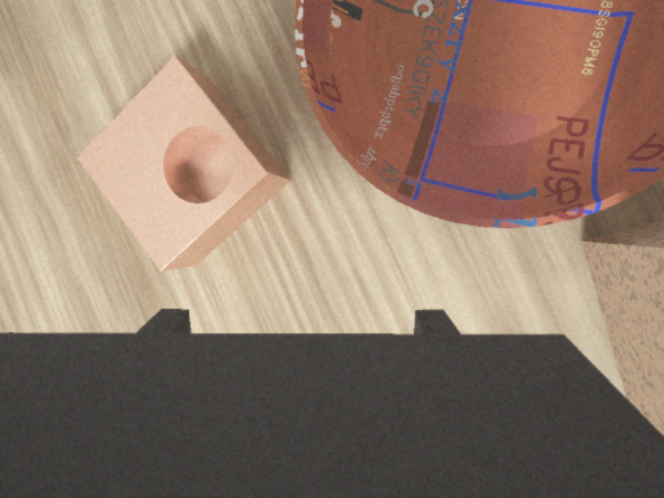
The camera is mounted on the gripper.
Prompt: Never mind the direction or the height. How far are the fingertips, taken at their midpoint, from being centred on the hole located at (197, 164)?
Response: about 8.1 centimeters

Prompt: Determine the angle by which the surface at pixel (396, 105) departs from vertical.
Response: about 57 deg

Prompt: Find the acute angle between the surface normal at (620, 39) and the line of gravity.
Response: about 32 deg

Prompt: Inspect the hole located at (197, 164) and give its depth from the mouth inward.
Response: about 1.8 centimeters

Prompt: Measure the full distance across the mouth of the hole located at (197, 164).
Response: about 3.2 centimeters

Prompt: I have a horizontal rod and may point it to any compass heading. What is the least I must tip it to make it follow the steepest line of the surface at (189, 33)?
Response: about 0 deg

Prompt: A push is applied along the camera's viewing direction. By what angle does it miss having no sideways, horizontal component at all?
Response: about 13 deg

